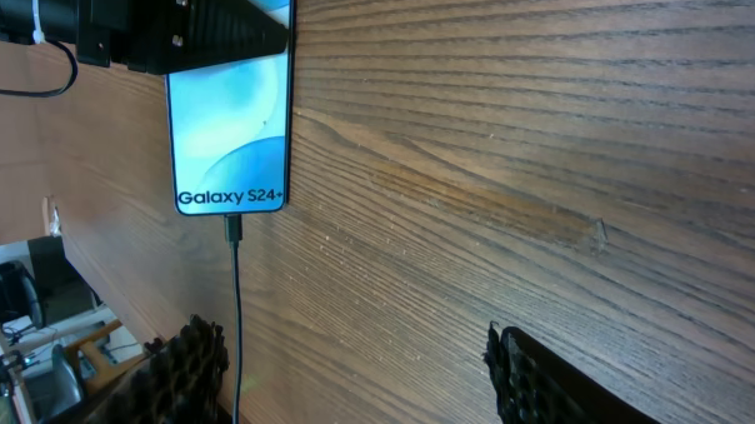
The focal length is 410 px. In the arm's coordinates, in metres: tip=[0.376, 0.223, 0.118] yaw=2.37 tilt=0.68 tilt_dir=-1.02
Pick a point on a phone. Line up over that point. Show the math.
Phone: at (228, 99)
Where the gripper would land: (531, 215)
Gap right in the picture ≈ -0.192 m
Gap up in the picture ≈ 0.049 m
Picture right, in the arm's axes = (cos(yaw), sin(yaw)) = (cos(2.37), sin(2.37)) = (-0.717, 0.697)
Picture up, in the arm's axes = (-sin(yaw), cos(yaw)) = (-0.697, -0.717)
Move = gap right × picture right + gap up × picture up = -0.192 × (-0.717, 0.697) + 0.049 × (-0.697, -0.717) = (0.104, -0.169) m
New position = tip + move = (0.376, 0.223) + (0.104, -0.169) = (0.480, 0.054) m
Length of the move = √(0.104² + (-0.169)²) = 0.198 m
Lined up before the move (within 0.02 m)? 0.198 ≥ 0.02, so no
